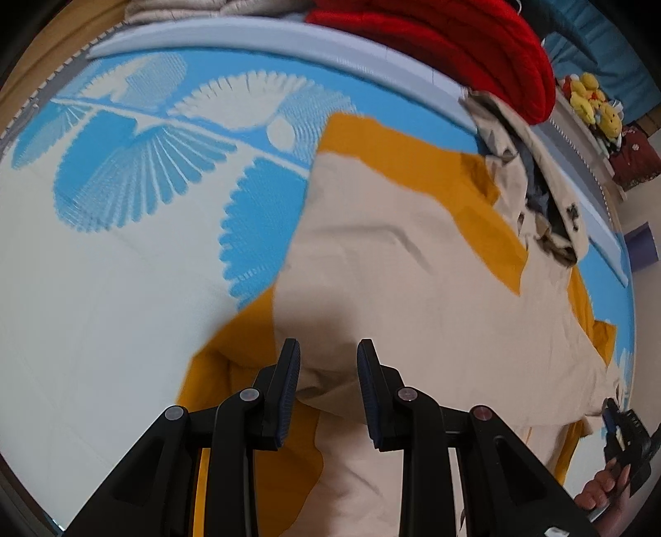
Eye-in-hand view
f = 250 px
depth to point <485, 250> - 21 cm.
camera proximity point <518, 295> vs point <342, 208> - Point <342, 208>.
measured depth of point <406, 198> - 19 cm.
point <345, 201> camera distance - 18 cm.
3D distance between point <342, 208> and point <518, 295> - 22 cm.
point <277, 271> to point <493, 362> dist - 22 cm.
